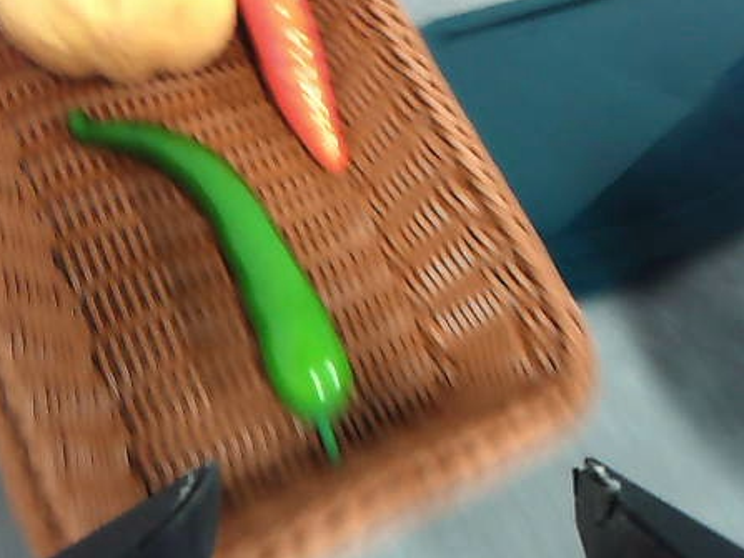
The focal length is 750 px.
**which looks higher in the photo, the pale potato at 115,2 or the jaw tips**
In the photo, the pale potato at 115,2 appears higher than the jaw tips.

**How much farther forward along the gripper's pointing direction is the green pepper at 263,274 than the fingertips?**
Around 161 millimetres forward.

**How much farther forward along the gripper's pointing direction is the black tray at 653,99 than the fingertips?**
Around 314 millimetres forward.

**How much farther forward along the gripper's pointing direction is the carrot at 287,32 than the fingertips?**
Around 228 millimetres forward.

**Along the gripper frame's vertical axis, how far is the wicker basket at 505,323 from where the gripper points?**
Move the gripper 28 millimetres down.

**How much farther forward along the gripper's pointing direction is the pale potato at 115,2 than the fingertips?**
Around 199 millimetres forward.

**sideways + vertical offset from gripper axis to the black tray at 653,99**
Shift 137 millimetres right and 47 millimetres up.

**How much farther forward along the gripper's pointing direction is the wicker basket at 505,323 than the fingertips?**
Around 163 millimetres forward.

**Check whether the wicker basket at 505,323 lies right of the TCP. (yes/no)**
yes

